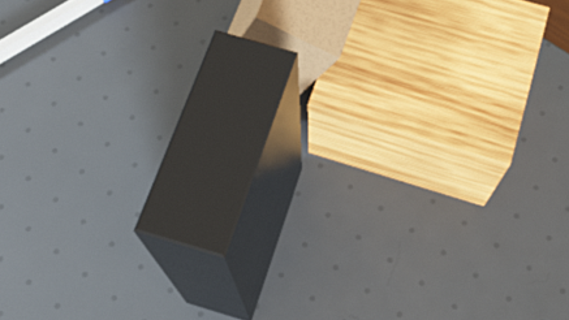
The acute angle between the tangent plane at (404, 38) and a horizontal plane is 0°.
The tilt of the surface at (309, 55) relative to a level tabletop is 90°.
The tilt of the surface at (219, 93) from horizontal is 0°.
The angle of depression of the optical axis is 69°.
